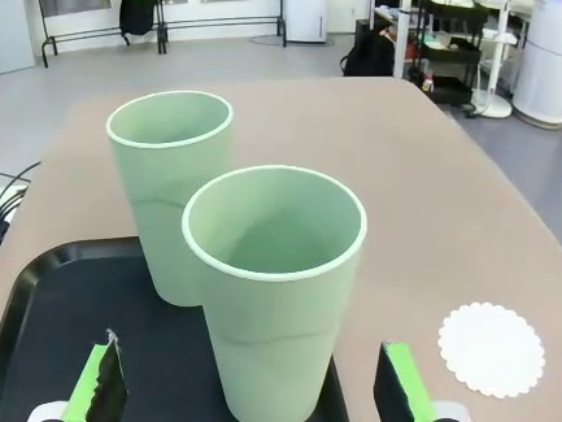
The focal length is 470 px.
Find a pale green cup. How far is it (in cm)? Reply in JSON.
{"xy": [275, 233], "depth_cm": 27.1}
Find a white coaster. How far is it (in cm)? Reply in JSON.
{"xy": [491, 349], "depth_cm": 33.5}
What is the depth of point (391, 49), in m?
2.842
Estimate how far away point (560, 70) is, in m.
2.288
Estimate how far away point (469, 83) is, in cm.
266.8
